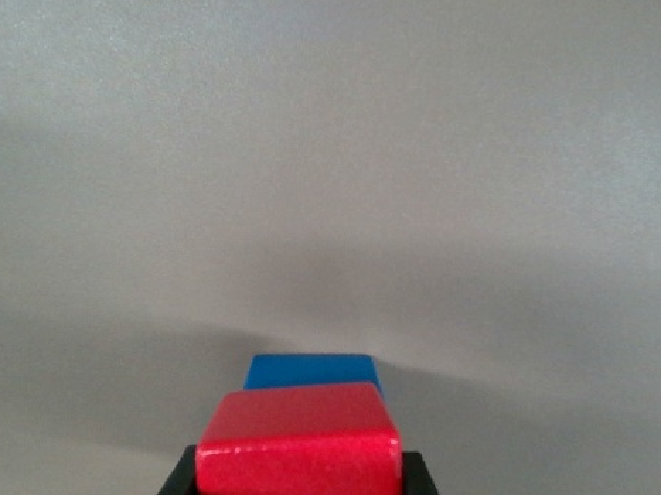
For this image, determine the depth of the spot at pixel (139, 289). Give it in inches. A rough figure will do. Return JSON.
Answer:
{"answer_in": 9}
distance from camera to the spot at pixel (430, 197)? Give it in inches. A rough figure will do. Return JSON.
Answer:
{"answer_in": 8}
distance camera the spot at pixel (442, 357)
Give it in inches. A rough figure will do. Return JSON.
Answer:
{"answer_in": 9}
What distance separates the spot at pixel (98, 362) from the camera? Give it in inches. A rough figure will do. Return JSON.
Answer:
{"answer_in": 9}
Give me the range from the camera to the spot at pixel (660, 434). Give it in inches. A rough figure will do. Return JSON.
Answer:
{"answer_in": 9}
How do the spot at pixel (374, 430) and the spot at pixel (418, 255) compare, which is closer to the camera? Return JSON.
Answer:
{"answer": "spot at pixel (374, 430)"}
